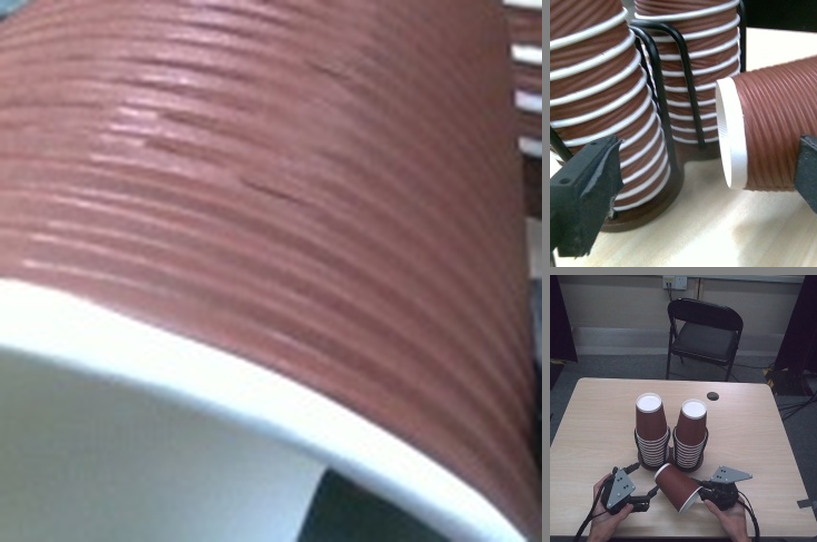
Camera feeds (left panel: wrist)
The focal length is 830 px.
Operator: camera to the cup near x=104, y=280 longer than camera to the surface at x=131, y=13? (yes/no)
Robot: no
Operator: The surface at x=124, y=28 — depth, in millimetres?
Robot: About 88 mm.
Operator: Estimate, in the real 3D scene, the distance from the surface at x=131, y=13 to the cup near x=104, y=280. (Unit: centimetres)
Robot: They're about 4.1 cm apart.
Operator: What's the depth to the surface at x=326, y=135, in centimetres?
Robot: Roughly 7.9 cm.
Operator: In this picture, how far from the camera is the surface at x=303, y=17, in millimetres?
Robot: Around 93 mm.
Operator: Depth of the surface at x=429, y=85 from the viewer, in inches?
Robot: 3.8 in.
